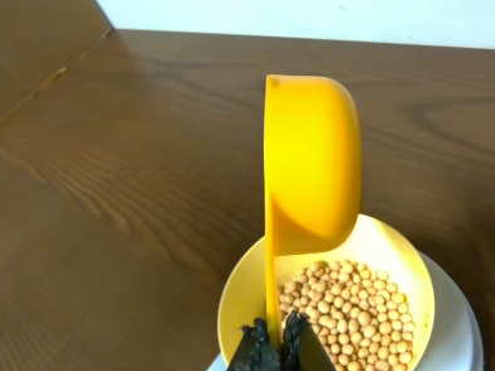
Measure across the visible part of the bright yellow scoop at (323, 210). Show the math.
Physical size ≈ 2.5 cm
Endpoints: (265, 210), (357, 210)
Size in pixels = 357 - 265 = 92 px
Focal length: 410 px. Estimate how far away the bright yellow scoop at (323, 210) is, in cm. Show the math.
Depth = focal length * physical size / size in pixels = 410 * 2.5 / 92 = 11.1 cm
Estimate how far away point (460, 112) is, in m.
0.378
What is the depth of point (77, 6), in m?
0.798
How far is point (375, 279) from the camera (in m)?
0.257
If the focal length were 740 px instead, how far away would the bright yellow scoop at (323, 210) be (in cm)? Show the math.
Depth = focal length * physical size / size in pixels = 740 * 2.5 / 92 = 20.1 cm
